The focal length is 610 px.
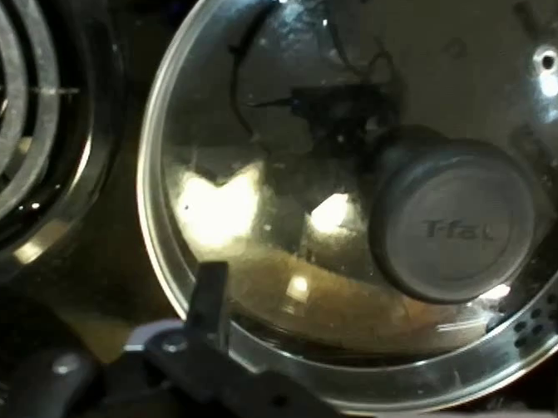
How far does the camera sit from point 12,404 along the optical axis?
0.315 ft

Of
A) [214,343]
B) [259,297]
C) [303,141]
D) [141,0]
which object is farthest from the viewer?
[259,297]

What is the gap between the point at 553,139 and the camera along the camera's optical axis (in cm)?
27.0

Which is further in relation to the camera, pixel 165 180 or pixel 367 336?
pixel 367 336

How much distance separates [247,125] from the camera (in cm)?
25.6

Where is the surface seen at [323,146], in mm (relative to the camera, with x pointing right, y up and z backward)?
(19, 27, -263)

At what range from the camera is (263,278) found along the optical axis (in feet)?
0.914

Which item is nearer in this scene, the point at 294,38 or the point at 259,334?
the point at 294,38

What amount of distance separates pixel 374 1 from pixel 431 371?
0.172m

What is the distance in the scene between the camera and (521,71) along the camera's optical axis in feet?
0.849

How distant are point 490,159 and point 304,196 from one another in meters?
0.101

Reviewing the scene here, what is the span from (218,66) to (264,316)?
11.6 centimetres

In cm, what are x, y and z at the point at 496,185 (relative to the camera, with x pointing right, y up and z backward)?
(6.6, 0.7, -18.4)

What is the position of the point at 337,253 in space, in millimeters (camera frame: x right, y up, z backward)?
(27, -21, -278)

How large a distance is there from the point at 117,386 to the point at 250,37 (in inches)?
6.61

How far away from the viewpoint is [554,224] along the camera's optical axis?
28.4cm

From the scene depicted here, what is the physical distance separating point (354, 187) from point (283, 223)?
0.036 m

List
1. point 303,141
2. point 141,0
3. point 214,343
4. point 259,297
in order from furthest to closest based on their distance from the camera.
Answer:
point 259,297 → point 303,141 → point 141,0 → point 214,343

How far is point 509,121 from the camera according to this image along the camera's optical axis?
0.266 meters

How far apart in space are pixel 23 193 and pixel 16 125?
0.088 feet

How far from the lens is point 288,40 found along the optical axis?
0.247m

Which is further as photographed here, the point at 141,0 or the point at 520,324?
the point at 520,324

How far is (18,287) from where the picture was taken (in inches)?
10.60
